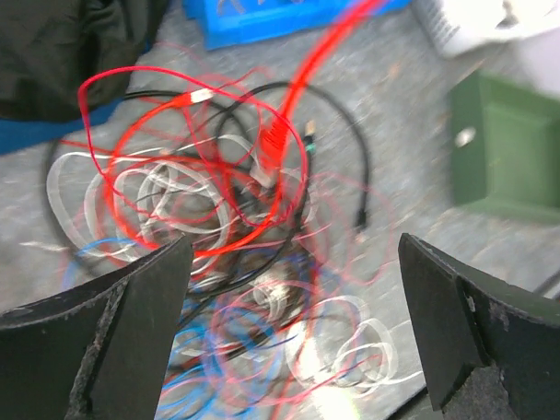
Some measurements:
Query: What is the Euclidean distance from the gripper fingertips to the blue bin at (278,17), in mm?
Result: Approx. 346 millimetres.
